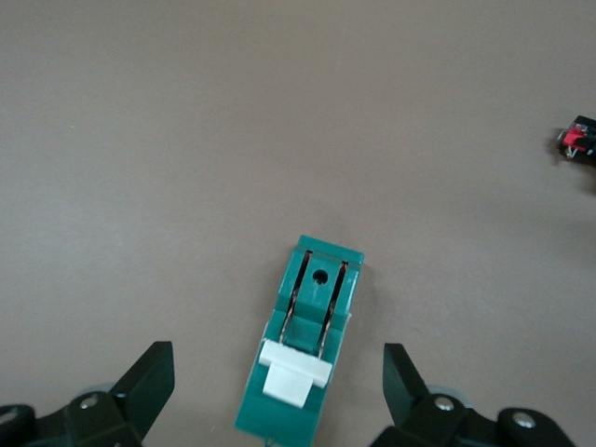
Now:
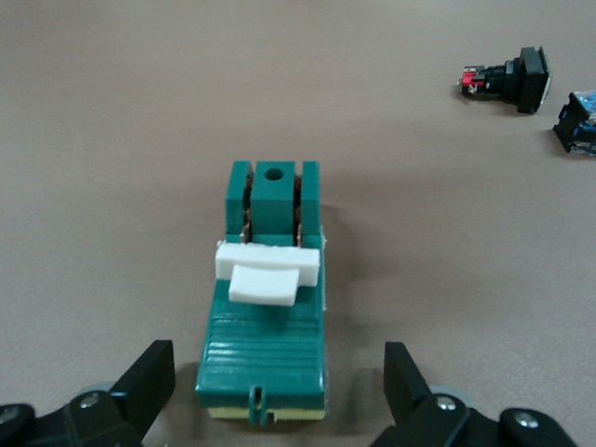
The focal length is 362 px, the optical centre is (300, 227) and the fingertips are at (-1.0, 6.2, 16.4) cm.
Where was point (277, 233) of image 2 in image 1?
[312, 320]
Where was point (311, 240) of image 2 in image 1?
[334, 334]
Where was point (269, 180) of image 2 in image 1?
[315, 281]
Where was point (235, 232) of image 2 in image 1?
[281, 310]
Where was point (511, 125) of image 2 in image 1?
[590, 209]
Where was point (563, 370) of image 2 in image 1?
out of view
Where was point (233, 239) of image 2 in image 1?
[278, 316]
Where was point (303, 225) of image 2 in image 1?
[332, 321]
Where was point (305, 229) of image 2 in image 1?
[333, 323]
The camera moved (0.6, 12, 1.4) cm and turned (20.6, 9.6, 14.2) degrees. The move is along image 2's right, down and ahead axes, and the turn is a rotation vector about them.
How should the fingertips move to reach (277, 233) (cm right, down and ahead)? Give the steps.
In image 1: (312, 320)
Lens distortion: small
With the camera's turn undone = (312, 320) rotated by (-20.6, -9.6, -14.2) degrees = (293, 481)
Disparity in y = 481 - 233 = 248 px
Pixels from centre = 481 - 227 = 254 px
Depth = (focal length × move down - pixels from centre × move ahead) / disparity = (362 × 12 - 254 × 1.4) / 248 = (4344 - 355.6) / 248 = 3988.4 / 248 = 16.1 cm
Right of the camera = (x - centre x) × depth / focal length = (277 - 300) × 16.1 / 362 = -1.0 cm
Down from the camera = (y - centre y) × depth / focal length = (233 - 227) × 16.1 / 362 = 0.3 cm
From the fingertips = (right, down, depth) - fingertips = (-1.0, 0.3, 16.1) - (-1.0, 6.2, 16.4) = (0.0, -5.9, -0.3) cm
Between the fingers? no
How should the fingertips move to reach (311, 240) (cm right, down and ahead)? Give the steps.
In image 1: (334, 334)
Lens distortion: small
With the camera's turn undone = (334, 334) rotated by (-20.6, -9.6, -14.2) degrees = (322, 490)
Disparity in y = 490 - 240 = 250 px
Pixels from centre = 490 - 227 = 263 px
Depth = (focal length × move down - pixels from centre × move ahead) / disparity = (362 × 12 - 263 × 1.4) / 250 = (4344 - 368.2) / 250 = 3975.8 / 250 = 15.9 cm
Right of the camera = (x - centre x) × depth / focal length = (311 - 300) × 15.9 / 362 = 0.5 cm
Down from the camera = (y - centre y) × depth / focal length = (240 - 227) × 15.9 / 362 = 0.6 cm
From the fingertips = (right, down, depth) - fingertips = (0.5, 0.6, 15.9) - (-1.0, 6.2, 16.4) = (1.5, -5.6, -0.5) cm
Between the fingers? no
